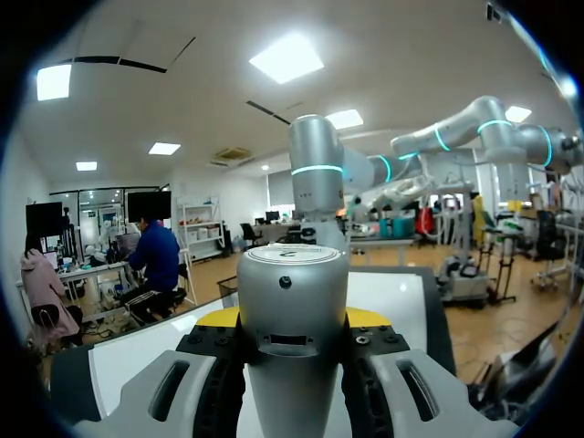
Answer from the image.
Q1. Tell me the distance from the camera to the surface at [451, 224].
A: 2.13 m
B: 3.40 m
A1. B: 3.40 m

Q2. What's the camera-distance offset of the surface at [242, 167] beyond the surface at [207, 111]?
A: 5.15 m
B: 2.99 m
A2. B: 2.99 m

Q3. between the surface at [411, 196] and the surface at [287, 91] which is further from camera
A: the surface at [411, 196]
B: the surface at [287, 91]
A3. B: the surface at [287, 91]

